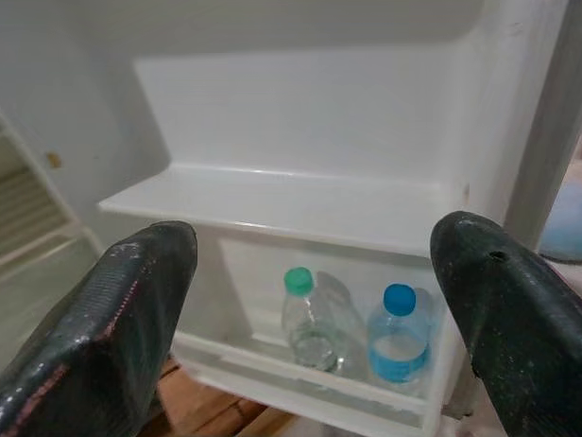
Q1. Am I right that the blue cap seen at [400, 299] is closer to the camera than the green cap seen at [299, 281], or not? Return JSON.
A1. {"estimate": true}

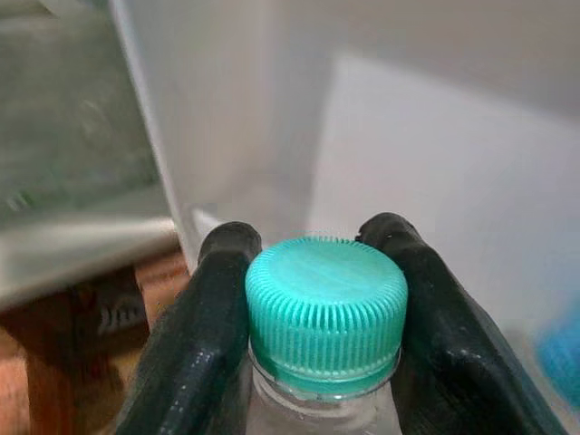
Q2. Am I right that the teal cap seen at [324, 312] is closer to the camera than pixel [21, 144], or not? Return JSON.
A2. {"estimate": true}

